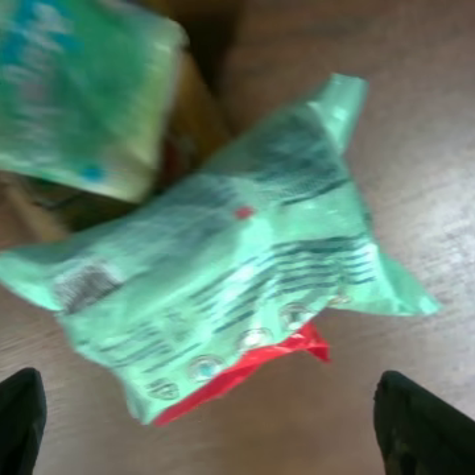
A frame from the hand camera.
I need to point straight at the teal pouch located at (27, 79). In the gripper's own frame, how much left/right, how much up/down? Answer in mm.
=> 46 mm left, 62 mm up
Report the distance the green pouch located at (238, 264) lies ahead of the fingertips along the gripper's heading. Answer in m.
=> ~0.032 m
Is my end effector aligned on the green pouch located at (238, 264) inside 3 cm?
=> yes
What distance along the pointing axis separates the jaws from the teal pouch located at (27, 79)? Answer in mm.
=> ~42 mm
